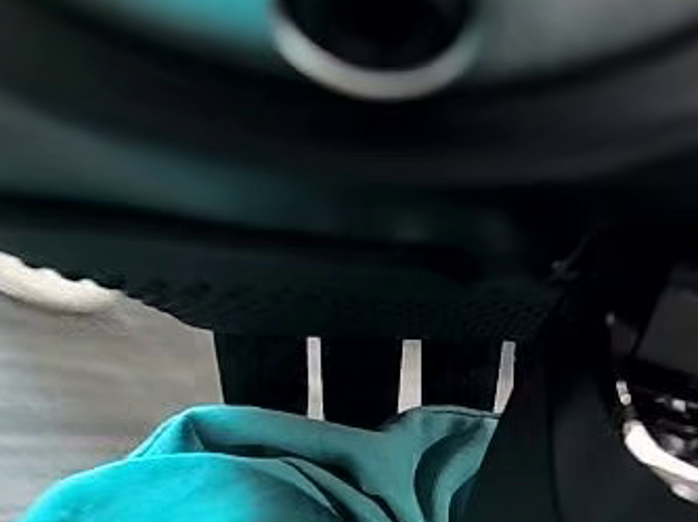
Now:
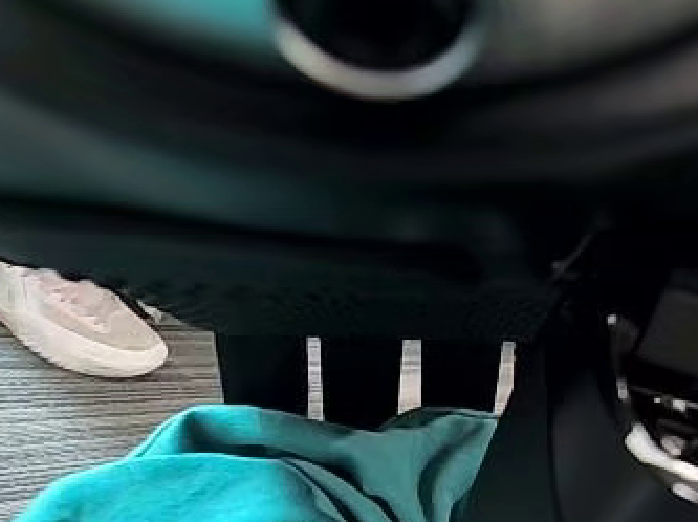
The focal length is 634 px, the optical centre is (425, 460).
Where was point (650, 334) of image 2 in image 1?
on the gripper
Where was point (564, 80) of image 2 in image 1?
on the gripper
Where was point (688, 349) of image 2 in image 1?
on the gripper
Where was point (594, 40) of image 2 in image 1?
on the gripper
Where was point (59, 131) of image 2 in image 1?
on the gripper
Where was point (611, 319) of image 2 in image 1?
on the gripper
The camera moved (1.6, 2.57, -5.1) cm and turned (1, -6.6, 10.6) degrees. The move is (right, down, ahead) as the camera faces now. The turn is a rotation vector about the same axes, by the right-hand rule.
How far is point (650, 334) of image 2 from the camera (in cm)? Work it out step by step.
Match in image 1: it moves with the camera, so can't triangulate
Estimated depth ≈ 6.3 cm
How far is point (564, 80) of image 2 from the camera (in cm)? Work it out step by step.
Match in image 1: it moves with the camera, so can't triangulate
Estimated depth ≈ 4.9 cm
